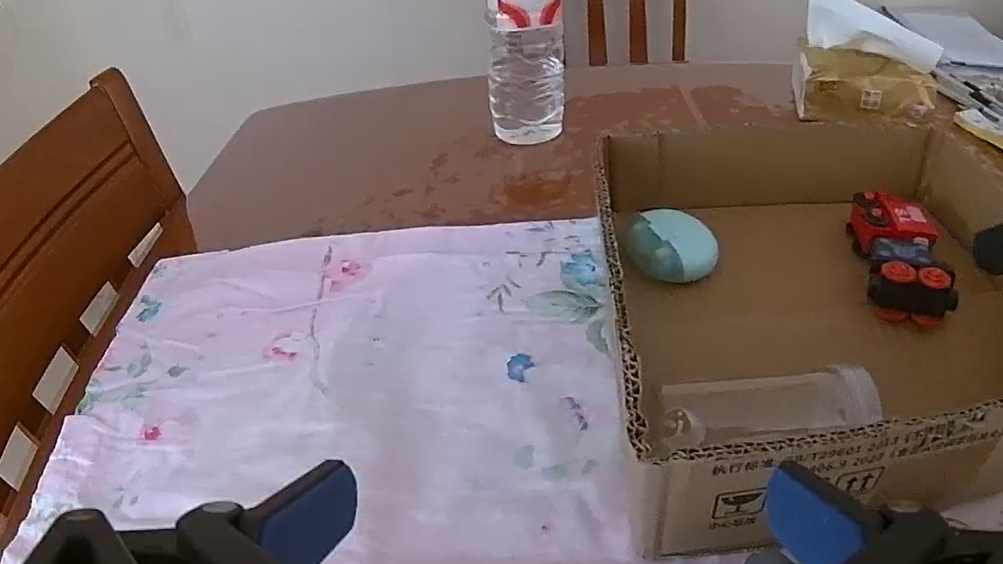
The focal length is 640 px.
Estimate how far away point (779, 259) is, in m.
0.375
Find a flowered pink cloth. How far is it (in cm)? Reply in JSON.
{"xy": [330, 366], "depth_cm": 34.2}
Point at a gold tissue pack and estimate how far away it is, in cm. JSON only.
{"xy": [862, 87], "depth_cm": 50.1}
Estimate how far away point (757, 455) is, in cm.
20.1
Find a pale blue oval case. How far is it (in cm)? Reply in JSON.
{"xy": [671, 245], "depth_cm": 35.0}
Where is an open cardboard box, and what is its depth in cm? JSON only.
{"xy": [888, 469], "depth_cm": 21.7}
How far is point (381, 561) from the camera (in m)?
0.254
